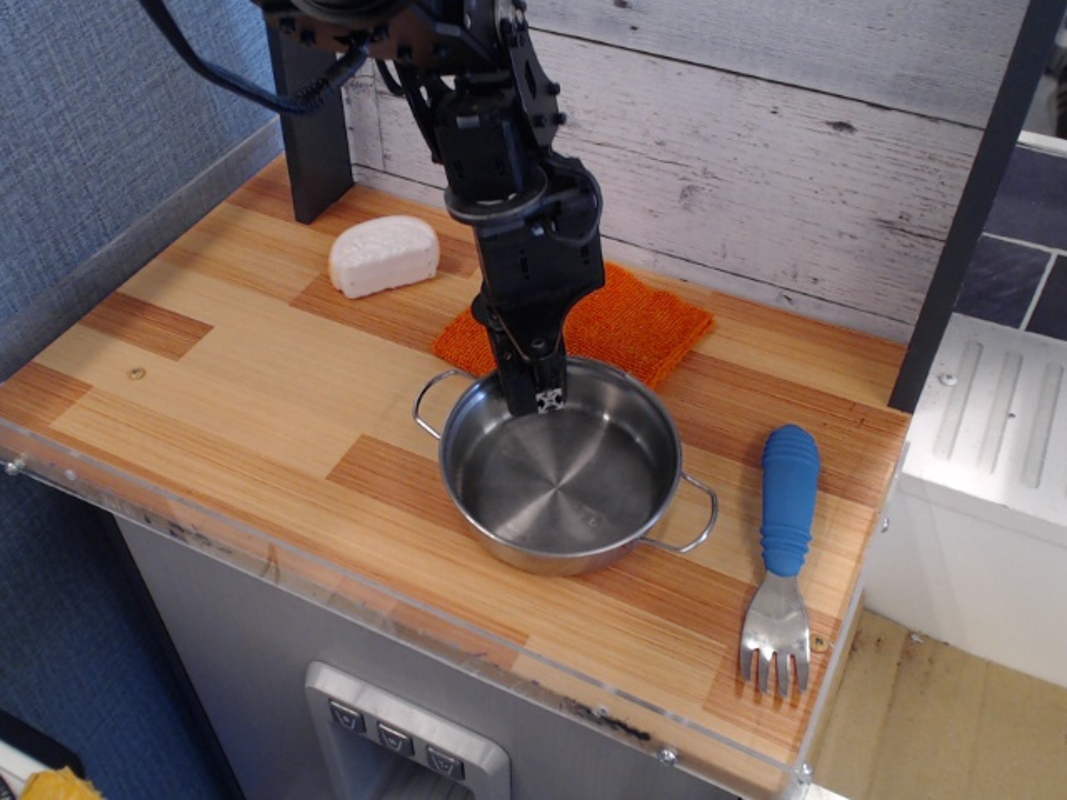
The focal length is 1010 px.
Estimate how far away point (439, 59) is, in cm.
32.3
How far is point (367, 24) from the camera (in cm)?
26.8
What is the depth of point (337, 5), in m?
0.263
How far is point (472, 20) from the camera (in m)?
0.307
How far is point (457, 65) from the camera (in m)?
0.330
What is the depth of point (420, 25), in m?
0.290
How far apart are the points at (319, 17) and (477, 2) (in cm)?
5.8
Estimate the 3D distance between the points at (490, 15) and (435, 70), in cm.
2.8
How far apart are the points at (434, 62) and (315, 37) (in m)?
0.041
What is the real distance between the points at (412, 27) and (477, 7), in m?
0.028
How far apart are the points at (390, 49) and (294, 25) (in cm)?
3.3
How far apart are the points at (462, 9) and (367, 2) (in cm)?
4.9
